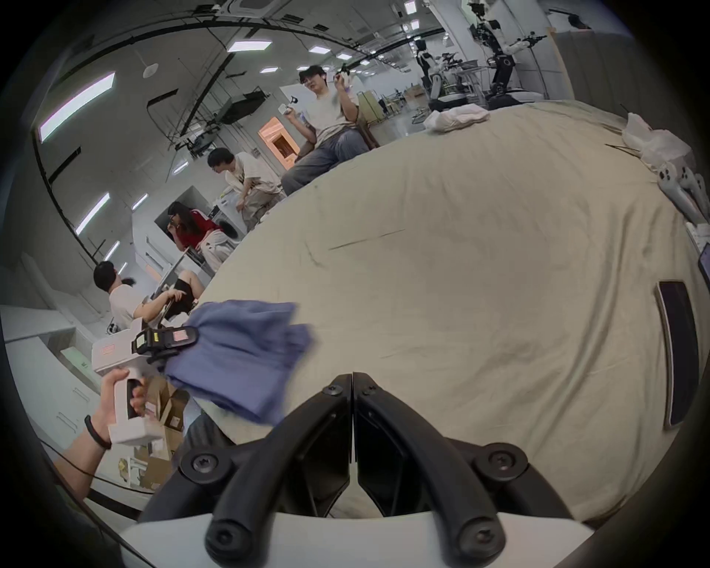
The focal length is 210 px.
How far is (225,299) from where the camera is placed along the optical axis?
62.6cm

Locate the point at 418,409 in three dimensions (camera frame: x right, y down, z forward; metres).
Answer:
(0.055, 0.109, 0.157)

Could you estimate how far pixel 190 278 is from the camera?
1.251 meters

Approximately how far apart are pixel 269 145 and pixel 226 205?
224.54 inches

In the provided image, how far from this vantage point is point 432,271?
0.802ft

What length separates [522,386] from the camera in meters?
0.120

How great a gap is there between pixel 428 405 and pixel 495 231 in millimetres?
219

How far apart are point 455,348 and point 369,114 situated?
7222 millimetres

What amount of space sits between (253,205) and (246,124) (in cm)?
679.3

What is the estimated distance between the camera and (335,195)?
649 mm

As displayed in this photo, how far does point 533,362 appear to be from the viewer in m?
0.125

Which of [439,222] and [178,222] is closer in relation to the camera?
[439,222]

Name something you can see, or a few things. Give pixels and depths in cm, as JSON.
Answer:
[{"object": "blue shirt", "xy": [237, 353], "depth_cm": 27.6}]

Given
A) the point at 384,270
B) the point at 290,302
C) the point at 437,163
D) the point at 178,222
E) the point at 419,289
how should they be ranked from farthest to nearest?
the point at 178,222 → the point at 437,163 → the point at 290,302 → the point at 384,270 → the point at 419,289

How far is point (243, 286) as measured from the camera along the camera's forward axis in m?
0.597

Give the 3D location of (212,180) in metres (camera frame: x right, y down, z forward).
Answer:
(-4.919, -3.590, 5.577)

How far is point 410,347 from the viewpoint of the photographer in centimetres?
19.9

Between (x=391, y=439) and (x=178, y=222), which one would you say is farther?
(x=178, y=222)
